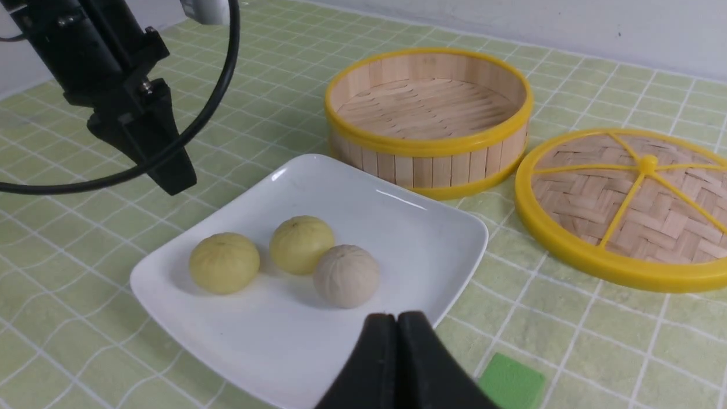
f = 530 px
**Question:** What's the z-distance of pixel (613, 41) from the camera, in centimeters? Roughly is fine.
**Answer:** 74

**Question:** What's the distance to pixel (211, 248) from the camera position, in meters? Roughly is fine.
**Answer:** 0.42

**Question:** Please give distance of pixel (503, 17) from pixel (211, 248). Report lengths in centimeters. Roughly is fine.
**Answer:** 62

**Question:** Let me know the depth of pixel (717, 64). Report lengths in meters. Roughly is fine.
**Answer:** 0.68

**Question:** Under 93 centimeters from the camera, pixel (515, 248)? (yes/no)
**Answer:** Yes

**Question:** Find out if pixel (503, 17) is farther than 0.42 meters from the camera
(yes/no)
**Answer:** Yes

